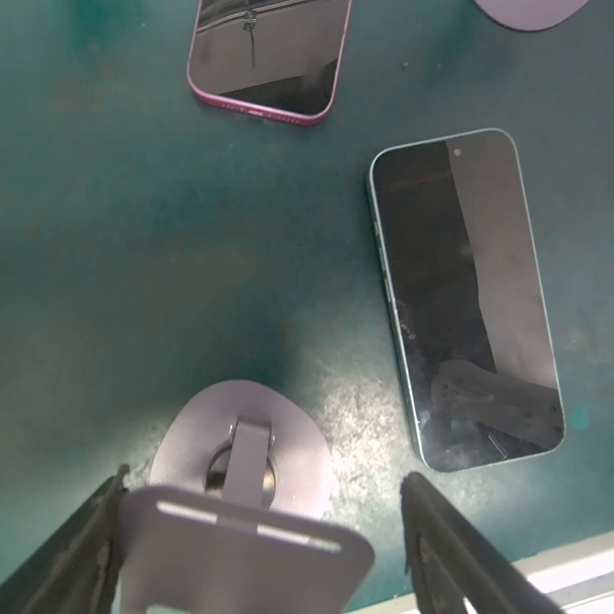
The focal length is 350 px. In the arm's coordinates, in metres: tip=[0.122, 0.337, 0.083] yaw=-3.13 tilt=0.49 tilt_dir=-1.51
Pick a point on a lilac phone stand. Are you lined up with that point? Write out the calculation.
Lilac phone stand: at (237, 553)
Going straight down, the gripper lands at: (262, 492)
Gap right in the image ≈ -0.006 m
Gap up in the image ≈ -0.008 m
Image right, in the arm's axes = (cos(yaw), sin(yaw)) = (cos(-3.13), sin(-3.13)) = (-1.000, -0.012)
Image up, in the arm's axes = (-sin(yaw), cos(yaw)) = (0.012, -1.000)
Move = gap right * image right + gap up * image up = -0.006 * (-1.000, -0.012) + (-0.008) * (0.012, -1.000) = (0.006, 0.008) m
Target = tip + move = (0.122, 0.337) + (0.006, 0.008) = (0.128, 0.345) m
Length of the move = sqrt(0.006^2 + 0.008^2) = 0.010 m
Lined up (within 0.02 m)? 0.010 < 0.02, so yes
